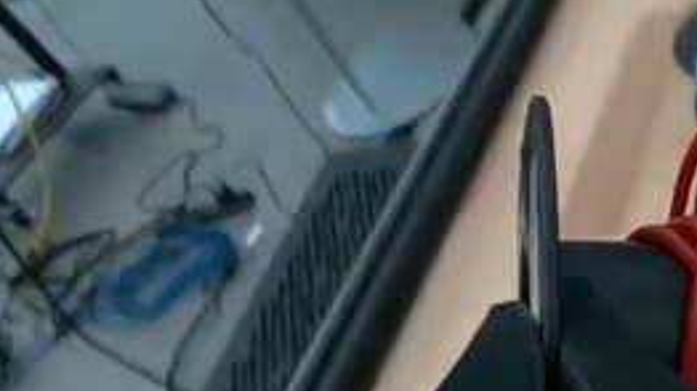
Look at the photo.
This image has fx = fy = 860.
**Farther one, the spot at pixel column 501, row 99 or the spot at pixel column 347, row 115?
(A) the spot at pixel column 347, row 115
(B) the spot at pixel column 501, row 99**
A

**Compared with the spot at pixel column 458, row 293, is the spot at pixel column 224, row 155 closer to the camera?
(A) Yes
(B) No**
B

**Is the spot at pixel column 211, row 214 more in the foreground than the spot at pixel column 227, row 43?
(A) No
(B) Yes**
B

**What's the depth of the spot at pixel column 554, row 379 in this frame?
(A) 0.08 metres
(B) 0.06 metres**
A

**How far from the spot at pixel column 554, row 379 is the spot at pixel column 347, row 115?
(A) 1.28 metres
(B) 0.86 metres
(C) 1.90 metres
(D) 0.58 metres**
C

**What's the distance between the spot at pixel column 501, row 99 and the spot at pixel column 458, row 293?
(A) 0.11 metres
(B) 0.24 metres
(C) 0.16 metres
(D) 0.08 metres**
A

